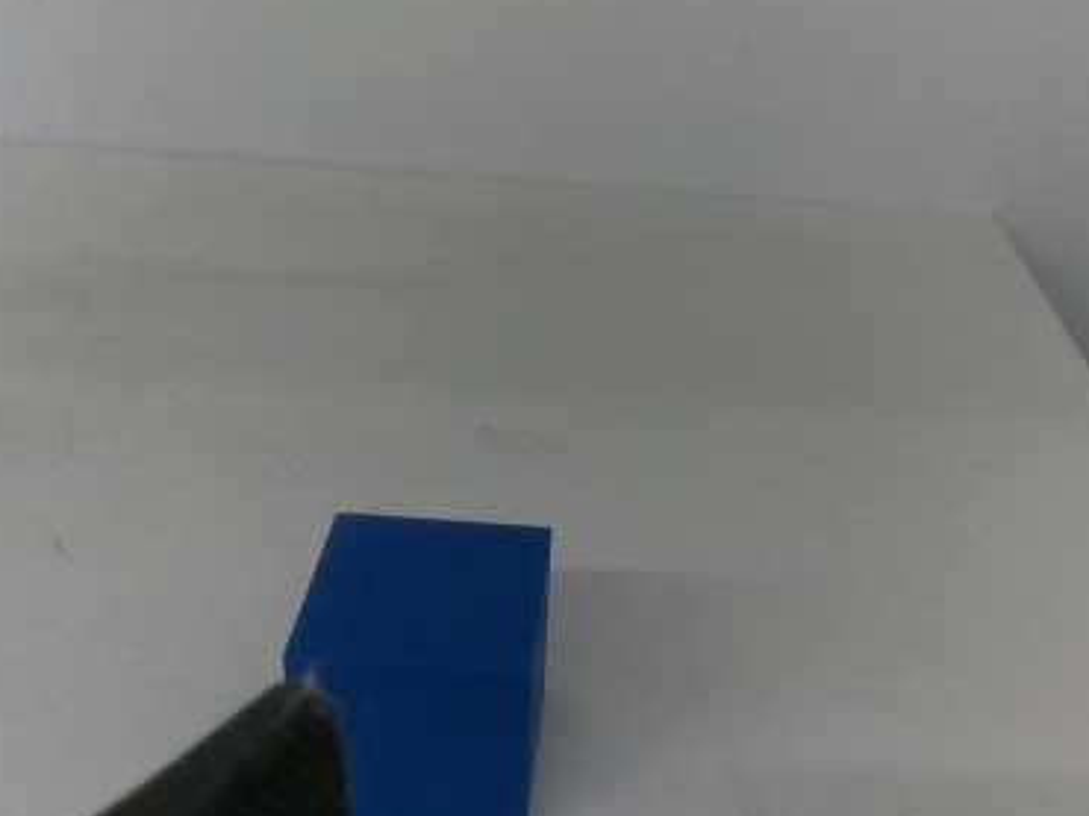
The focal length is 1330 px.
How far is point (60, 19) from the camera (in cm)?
60.3
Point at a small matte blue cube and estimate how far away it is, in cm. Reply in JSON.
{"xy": [422, 628], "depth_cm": 27.7}
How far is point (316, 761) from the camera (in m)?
0.108
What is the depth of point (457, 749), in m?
0.279
